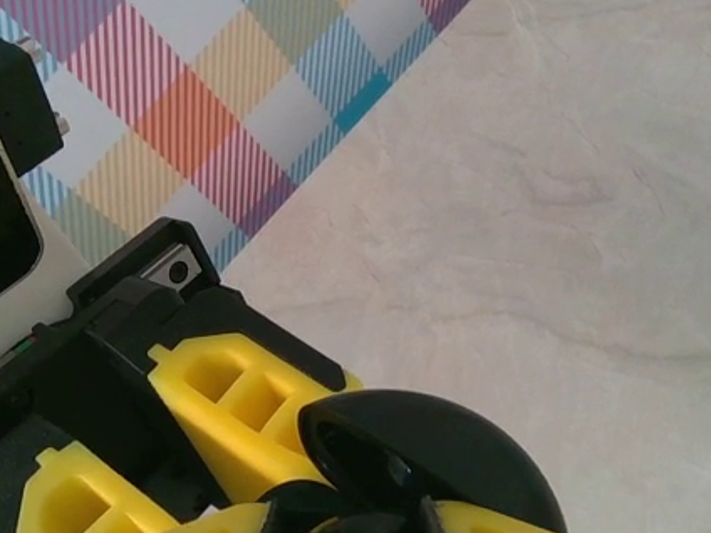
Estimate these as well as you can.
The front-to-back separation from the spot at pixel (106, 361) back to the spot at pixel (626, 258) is 34 centimeters.
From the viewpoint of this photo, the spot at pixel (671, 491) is 38 centimeters away.
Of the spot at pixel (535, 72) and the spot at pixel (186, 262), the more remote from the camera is the spot at pixel (535, 72).
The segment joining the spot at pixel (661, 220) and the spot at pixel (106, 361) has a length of 44 centimeters.
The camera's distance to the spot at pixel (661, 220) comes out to 48 centimeters.
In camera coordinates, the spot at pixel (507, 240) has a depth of 55 centimeters.
